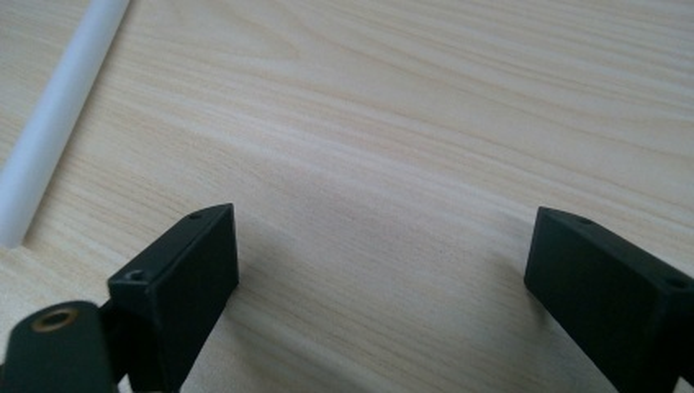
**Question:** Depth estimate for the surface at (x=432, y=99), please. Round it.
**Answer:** I'd estimate 13 centimeters.

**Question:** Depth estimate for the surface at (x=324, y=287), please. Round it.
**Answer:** I'd estimate 10 centimeters.

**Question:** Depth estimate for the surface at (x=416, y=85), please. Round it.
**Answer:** I'd estimate 14 centimeters.

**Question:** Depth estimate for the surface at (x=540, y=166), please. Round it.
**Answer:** I'd estimate 12 centimeters.

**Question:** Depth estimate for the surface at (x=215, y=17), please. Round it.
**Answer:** I'd estimate 16 centimeters.

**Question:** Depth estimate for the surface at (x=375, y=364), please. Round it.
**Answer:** I'd estimate 9 centimeters.

